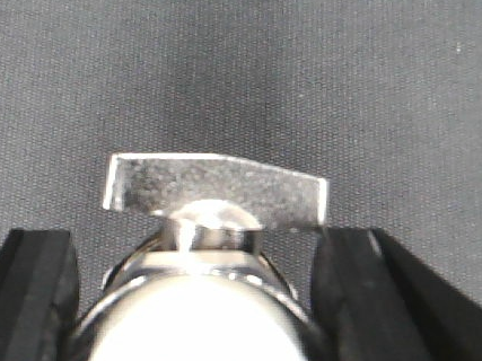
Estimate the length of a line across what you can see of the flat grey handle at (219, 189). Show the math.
Actual size ≈ 4.4 cm
Opposite edges: (106, 175), (326, 203)
Size in the image = √((326 - 106)² + (203 - 175)²) = 222 px
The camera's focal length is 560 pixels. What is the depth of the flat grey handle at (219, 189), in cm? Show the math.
Distance = focal length × actual size / size in the image = 560 × 4.4 / 222 = 11.1 cm
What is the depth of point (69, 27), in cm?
28.9
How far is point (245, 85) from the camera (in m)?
0.274
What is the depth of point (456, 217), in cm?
25.2
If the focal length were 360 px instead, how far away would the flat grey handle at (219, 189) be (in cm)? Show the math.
Distance = focal length × actual size / size in the image = 360 × 4.4 / 222 = 7.1 cm
